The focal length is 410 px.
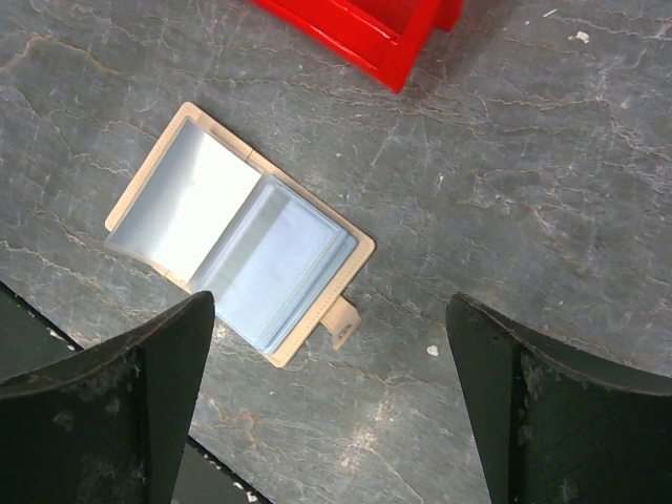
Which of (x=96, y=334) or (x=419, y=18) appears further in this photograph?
(x=96, y=334)

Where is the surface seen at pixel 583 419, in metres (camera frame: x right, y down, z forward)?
(0.042, 0.028, 0.069)

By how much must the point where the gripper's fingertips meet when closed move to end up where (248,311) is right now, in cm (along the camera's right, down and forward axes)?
(-5.3, 1.9, 11.3)

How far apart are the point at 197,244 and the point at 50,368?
0.635 feet

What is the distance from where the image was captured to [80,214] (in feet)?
0.976

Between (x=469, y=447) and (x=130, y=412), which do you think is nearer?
(x=130, y=412)

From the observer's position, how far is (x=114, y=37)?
289 mm

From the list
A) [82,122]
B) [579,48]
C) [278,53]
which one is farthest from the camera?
[82,122]

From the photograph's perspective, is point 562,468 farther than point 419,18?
No

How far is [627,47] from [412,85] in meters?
0.121

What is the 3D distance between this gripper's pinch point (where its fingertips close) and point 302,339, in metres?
0.124

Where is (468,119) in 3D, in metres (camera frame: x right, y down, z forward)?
(0.081, -0.081, 0.247)

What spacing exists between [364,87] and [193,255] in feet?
0.509

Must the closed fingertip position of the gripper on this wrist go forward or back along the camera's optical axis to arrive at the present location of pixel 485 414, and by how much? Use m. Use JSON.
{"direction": "back", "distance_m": 0.036}

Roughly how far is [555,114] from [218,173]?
0.209m

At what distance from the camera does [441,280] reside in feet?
0.829

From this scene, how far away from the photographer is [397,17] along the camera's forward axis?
249 mm

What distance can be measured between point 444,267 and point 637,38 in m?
0.167

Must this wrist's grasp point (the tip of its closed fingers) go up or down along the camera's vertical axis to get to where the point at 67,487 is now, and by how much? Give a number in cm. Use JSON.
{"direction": "down", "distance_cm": 2.2}

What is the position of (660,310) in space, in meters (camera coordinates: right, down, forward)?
(0.186, 0.032, 0.231)

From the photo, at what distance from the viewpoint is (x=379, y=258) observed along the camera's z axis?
25.9 centimetres

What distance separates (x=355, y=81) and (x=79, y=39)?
0.206 metres

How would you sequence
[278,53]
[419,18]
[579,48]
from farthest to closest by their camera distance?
1. [278,53]
2. [579,48]
3. [419,18]

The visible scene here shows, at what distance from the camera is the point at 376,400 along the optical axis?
0.262 meters

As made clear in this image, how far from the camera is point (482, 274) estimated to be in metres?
0.248

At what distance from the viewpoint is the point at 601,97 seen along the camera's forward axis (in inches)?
9.20

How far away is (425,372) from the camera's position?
0.256 m
